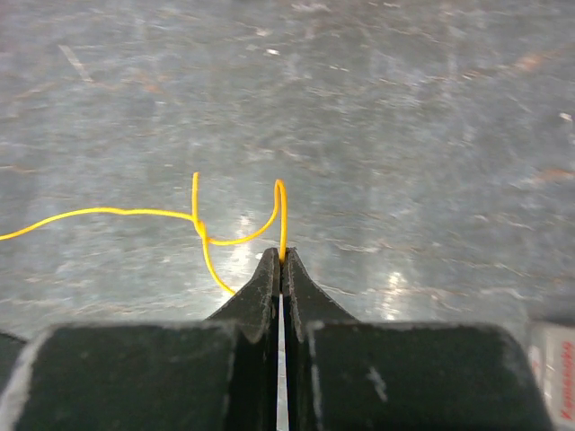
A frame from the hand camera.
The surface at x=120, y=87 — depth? Around 38.2cm.
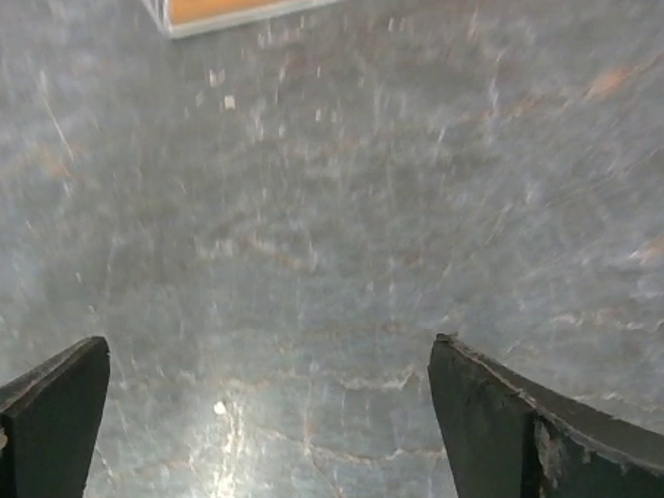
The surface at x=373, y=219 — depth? Around 34.6cm.
